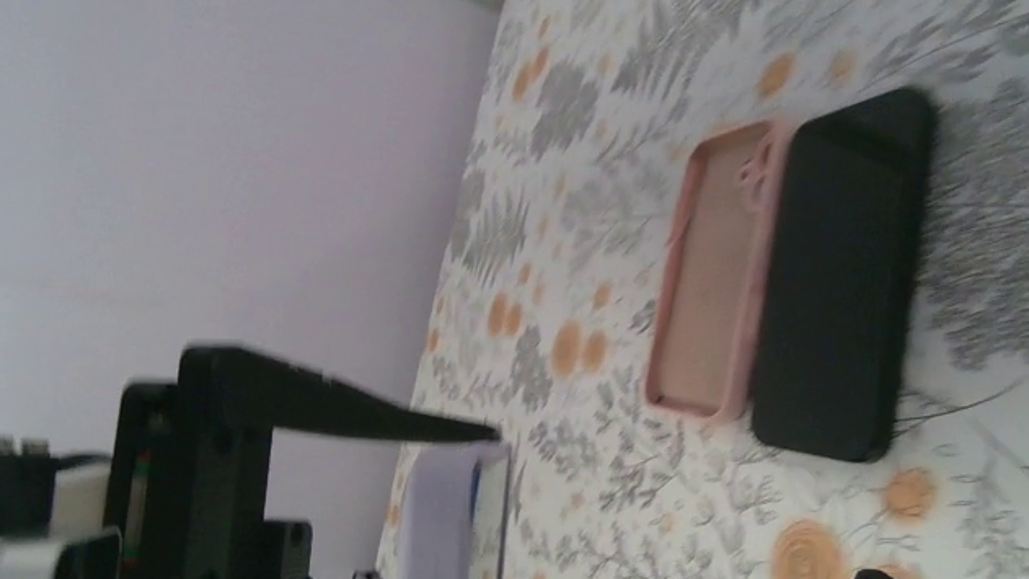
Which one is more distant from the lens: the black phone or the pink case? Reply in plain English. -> The pink case, it's more distant.
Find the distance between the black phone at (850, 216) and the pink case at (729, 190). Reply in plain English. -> Roughly 3.6 inches in a straight line.
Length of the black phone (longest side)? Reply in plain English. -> 5.8 inches.
